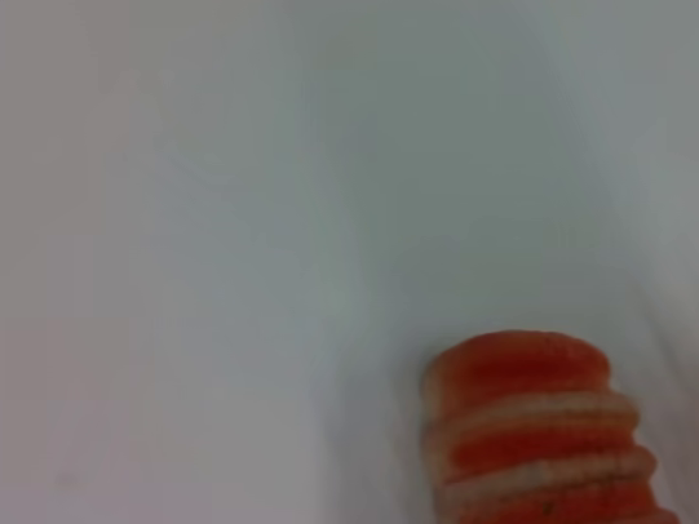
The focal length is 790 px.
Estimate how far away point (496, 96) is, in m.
0.292
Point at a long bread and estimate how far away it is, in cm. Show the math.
Position in the image: (539, 434)
Edges: (424, 427), (636, 427)
Apparent size = 636 − 424 = 212 px
Actual size ≈ 5.3 cm
Depth = focal length × actual size / apparent size = 790 × 5.3 / 212 = 19.8 cm
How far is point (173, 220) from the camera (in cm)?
22.7
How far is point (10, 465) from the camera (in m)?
0.184
